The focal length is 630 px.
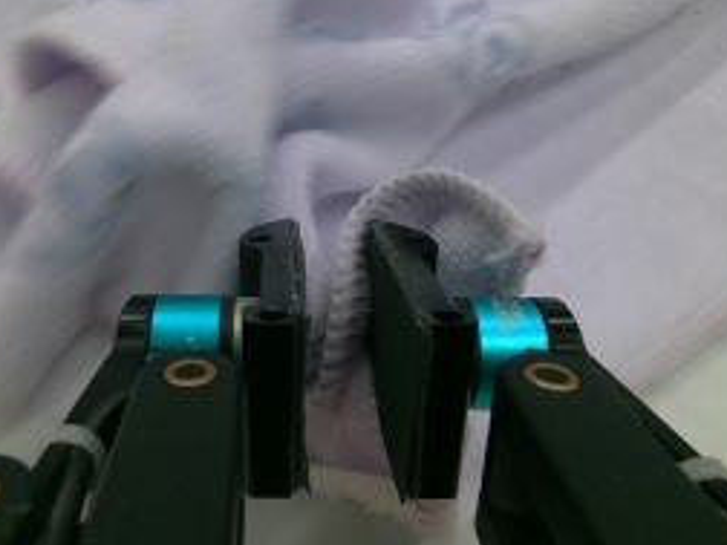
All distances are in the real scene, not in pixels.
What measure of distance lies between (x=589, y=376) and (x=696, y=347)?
84 mm

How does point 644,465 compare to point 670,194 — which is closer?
point 644,465

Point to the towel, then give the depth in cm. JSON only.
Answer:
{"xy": [558, 142], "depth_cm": 17.4}

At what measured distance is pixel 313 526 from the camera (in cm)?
11.5

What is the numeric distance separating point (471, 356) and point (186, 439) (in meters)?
0.038

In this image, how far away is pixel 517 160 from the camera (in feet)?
0.553

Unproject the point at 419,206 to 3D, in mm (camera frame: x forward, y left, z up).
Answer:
(117, -10, 12)

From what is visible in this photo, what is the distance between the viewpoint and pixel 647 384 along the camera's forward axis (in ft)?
0.458

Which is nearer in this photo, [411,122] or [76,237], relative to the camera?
[76,237]

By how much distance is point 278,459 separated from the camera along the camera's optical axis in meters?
0.081

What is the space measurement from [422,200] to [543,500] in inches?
2.46

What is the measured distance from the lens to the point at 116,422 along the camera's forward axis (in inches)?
2.72

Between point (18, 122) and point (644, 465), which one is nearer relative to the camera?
point (644, 465)

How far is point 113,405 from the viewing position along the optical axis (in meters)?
0.070

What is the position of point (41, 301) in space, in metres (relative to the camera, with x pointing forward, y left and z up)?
(0.095, 0.052, -0.005)

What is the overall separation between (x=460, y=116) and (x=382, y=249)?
3.05 inches

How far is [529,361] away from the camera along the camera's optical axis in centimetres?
7.8

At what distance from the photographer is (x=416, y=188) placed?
0.376 feet
